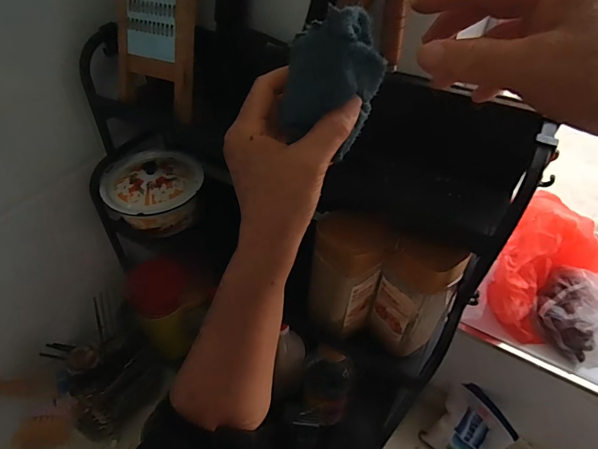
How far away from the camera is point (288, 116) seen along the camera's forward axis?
265 millimetres

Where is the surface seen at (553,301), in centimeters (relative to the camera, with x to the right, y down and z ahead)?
(36.1, 10.9, 60.0)

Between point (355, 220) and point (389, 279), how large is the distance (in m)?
0.073

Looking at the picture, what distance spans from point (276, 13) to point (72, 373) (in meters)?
0.542

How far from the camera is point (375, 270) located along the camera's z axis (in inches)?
16.48

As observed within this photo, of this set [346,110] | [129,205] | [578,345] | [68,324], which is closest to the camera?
[346,110]

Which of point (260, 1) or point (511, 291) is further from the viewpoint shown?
point (511, 291)

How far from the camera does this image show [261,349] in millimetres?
290

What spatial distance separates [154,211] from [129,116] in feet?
0.423

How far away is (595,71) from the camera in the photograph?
6.93 inches

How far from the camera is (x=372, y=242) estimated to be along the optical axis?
40.9 centimetres

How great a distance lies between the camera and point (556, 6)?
18.9cm

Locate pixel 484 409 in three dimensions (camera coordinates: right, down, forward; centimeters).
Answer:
(30.6, 30.9, 69.0)

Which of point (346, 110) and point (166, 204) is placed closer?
point (346, 110)

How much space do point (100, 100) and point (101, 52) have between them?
0.209 ft

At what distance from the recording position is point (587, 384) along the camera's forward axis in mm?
575

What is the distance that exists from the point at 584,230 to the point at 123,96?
0.663m

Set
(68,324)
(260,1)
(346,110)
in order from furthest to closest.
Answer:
(68,324)
(260,1)
(346,110)

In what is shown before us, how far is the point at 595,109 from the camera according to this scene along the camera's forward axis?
0.183 metres

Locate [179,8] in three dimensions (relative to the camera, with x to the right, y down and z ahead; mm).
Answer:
(-126, -227, 404)

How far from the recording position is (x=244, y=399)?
0.282m

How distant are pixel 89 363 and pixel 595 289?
724 millimetres
